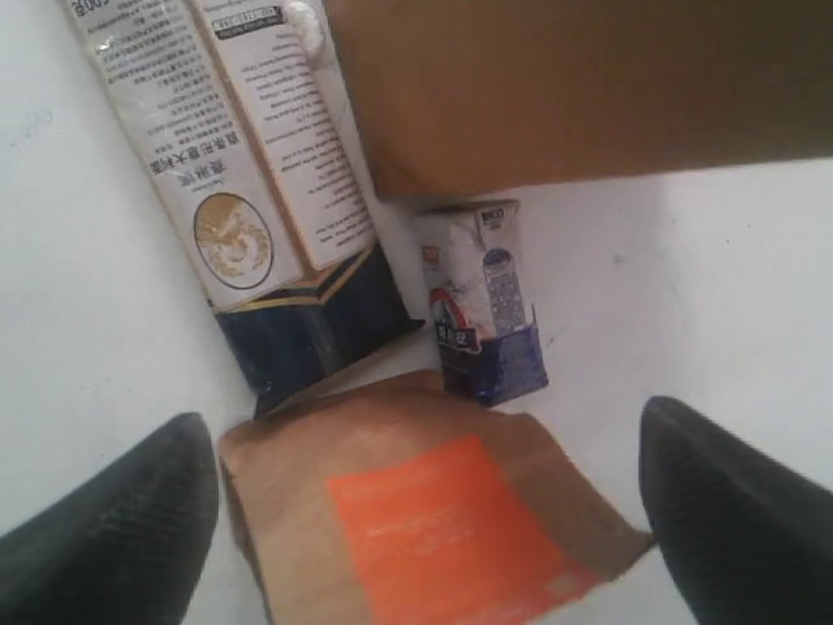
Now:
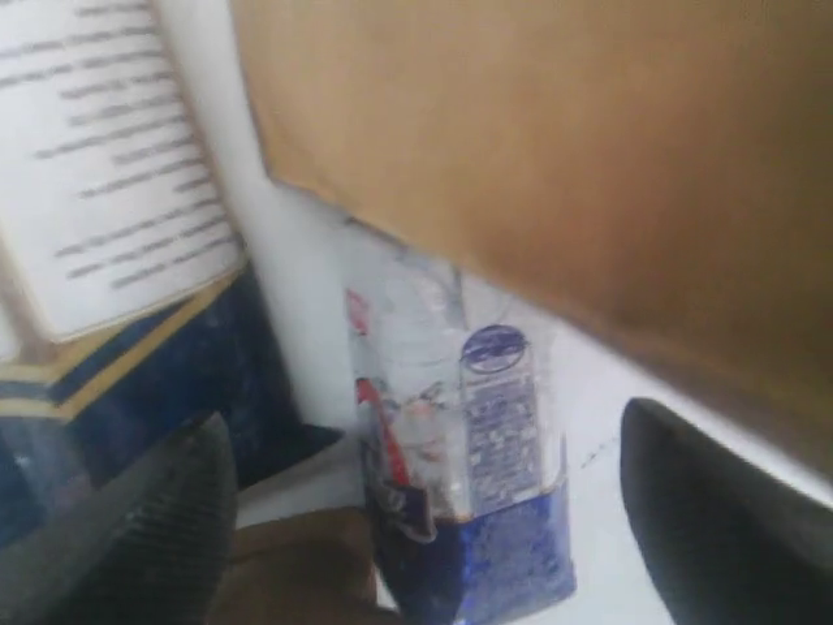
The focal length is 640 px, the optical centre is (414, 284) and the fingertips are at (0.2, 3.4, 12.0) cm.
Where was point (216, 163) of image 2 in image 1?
[361, 193]
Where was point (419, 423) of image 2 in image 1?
[468, 296]
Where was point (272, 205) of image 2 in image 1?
[382, 212]
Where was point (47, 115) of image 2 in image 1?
[312, 175]
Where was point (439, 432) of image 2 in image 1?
[477, 299]
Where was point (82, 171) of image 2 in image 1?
[324, 197]
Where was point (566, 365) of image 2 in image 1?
[531, 271]
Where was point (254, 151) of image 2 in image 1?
[371, 188]
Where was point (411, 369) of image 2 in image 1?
[463, 272]
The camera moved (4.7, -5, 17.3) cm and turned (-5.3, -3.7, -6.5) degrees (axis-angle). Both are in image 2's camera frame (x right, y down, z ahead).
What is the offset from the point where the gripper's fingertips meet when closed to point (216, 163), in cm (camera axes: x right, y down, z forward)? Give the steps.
In image 1: (361, 193)
Lens distortion: small
Without the rotation = (361, 193) rotated by (5.3, 3.7, 6.5) degrees = (416, 129)
Shift in x = 416 − 216 = 200 px
Pixels from centre = 416 − 414 = 2 px
Depth = (focal length × move right − pixels from centre × move ahead) ÷ shift = (640 × 4.7 − 2 × 17.3) ÷ 200 = (3008 − 34.6) ÷ 200 = 2973.4 ÷ 200 = 14.9 cm
Right of the camera = (x − centre x) × depth ÷ focal length = (216 − 414) × 14.9 ÷ 640 = -4.6 cm
Down from the camera = (y − centre y) × depth ÷ focal length = (163 − 284) × 14.9 ÷ 640 = -2.8 cm
From the fingertips = (right, down, depth) − fingertips = (-4.6, -2.8, 14.9) − (0.2, 3.4, 12.0) = (-4.8, -6.2, 2.9) cm
Between the fingers? no
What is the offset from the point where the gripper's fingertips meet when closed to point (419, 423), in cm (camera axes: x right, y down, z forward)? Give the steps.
In image 1: (468, 296)
Lens distortion: small
Without the rotation = (468, 296) rotated by (5.3, 3.7, 6.5) degrees = (512, 245)
Shift in y = 245 − 423 = -178 px
Pixels from centre = 245 − 284 = -39 px
Depth = (focal length × move down − pixels from centre × move ahead) ÷ shift = (640 × (-5) − (-39) × 17.3) ÷ (-178) = (-3200 − (-674.7)) ÷ (-178) = -2525.3 ÷ (-178) = 14.2 cm
Right of the camera = (x − centre x) × depth ÷ focal length = (419 − 414) × 14.2 ÷ 640 = 0.1 cm
Down from the camera = (y − centre y) × depth ÷ focal length = (423 − 284) × 14.2 ÷ 640 = 3.1 cm
From the fingertips = (right, down, depth) − fingertips = (0.1, 3.1, 14.2) − (0.2, 3.4, 12.0) = (-0.1, -0.3, 2.2) cm
Between the fingers? no
